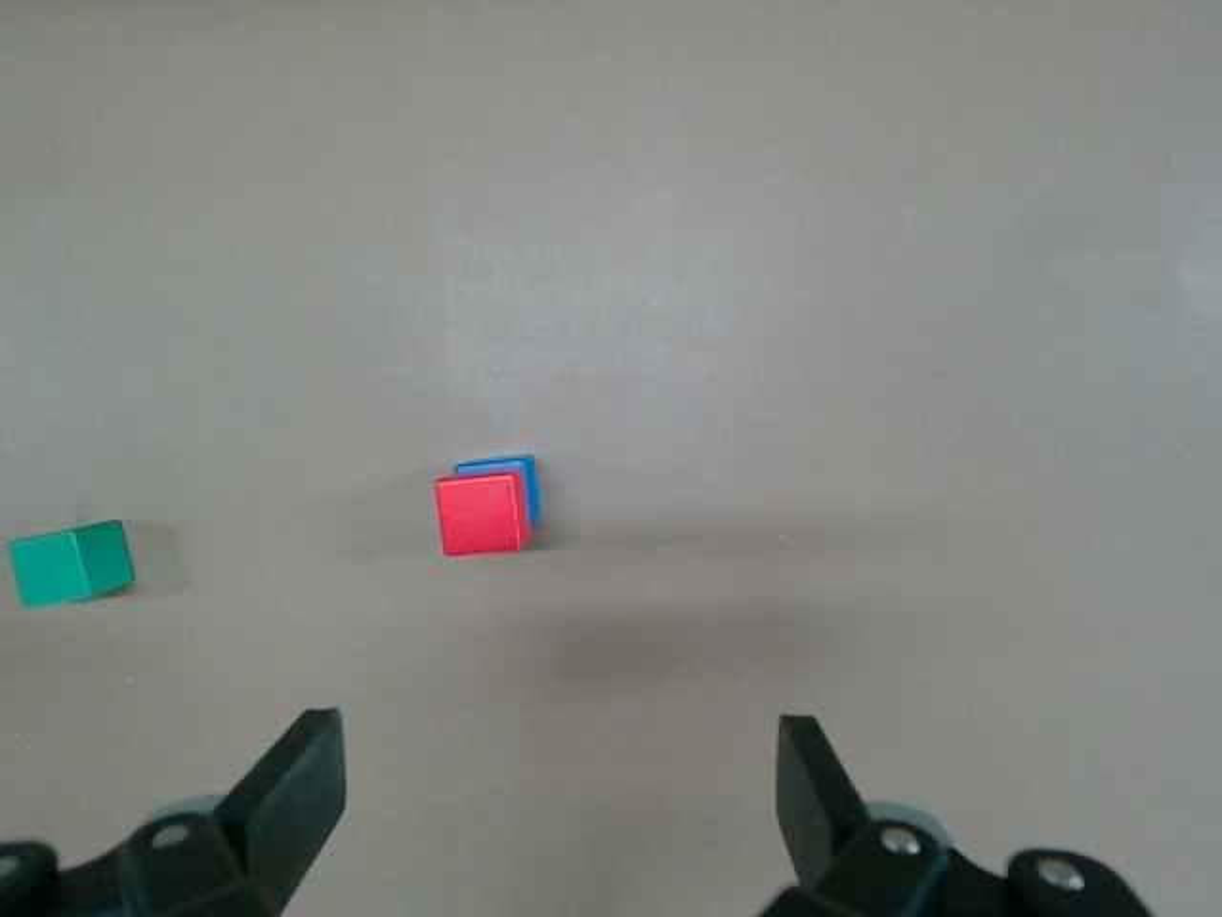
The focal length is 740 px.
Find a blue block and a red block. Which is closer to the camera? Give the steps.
Blue block: at (503, 463), depth ≈ 51.1 cm
Red block: at (482, 507), depth ≈ 46.0 cm
Depths: 46.0 < 51.1
Closer to the camera: red block
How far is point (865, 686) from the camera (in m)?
0.56
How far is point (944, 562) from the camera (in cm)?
55.5
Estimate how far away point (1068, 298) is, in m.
0.54
